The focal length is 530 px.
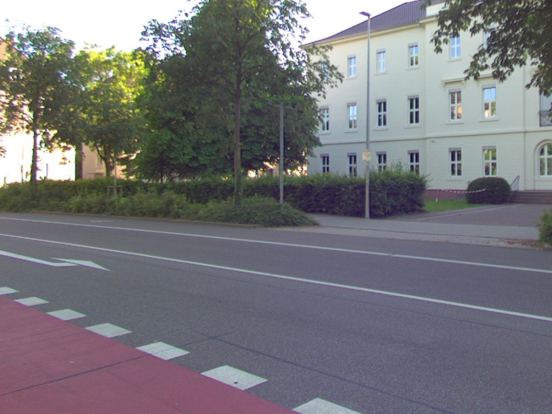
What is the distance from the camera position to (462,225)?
63.6ft

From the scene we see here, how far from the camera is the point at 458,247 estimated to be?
12272mm

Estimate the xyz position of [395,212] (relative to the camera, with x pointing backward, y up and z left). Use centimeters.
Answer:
(-2311, -26, -528)

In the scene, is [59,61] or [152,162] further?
[152,162]

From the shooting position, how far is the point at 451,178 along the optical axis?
36.5 metres

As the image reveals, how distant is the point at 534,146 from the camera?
31.8 metres

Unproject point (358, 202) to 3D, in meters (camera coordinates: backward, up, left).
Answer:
(-22.75, 0.19, -3.59)

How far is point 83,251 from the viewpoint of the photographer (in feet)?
39.9

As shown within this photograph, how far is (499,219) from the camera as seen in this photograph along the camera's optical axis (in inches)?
838

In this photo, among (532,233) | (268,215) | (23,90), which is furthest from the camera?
(23,90)

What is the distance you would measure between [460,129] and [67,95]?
24671 millimetres

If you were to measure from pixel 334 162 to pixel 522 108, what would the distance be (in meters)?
16.9

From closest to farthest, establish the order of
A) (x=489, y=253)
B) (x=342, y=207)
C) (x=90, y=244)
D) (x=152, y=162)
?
(x=489, y=253), (x=90, y=244), (x=342, y=207), (x=152, y=162)

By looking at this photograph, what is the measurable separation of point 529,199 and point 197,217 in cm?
1894

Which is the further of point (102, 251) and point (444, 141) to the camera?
point (444, 141)

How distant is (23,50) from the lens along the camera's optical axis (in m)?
31.4

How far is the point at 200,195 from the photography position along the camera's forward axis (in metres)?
30.5

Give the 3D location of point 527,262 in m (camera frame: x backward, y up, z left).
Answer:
(-9.63, -1.03, -4.74)

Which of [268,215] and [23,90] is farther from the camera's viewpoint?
[23,90]

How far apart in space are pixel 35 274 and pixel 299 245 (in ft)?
19.1

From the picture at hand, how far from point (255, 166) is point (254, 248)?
21.4m

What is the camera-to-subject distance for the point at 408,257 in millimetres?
10526

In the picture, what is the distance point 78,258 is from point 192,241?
3.69 meters
